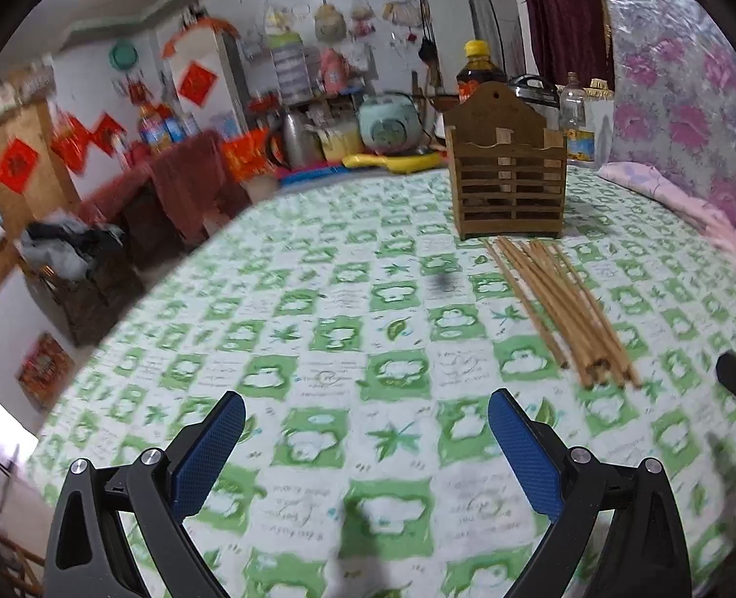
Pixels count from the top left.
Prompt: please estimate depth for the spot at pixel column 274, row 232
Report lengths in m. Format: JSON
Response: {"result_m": 0.512}

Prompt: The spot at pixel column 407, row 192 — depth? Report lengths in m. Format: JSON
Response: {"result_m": 0.573}

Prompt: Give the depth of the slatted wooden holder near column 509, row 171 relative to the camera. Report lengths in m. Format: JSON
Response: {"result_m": 0.304}

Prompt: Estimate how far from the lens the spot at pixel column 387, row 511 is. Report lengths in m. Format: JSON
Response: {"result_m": 0.123}

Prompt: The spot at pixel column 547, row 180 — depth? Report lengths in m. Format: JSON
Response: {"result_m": 0.299}

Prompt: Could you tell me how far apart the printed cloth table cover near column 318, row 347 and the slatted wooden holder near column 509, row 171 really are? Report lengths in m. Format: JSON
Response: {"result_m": 0.288}

